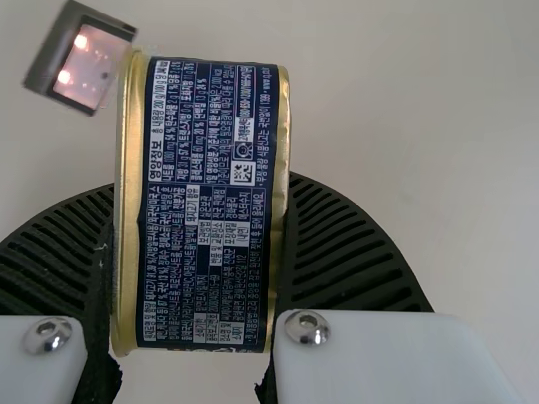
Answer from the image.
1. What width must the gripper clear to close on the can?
4.6 centimeters
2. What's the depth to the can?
10.5 centimeters
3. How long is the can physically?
8.0 centimeters
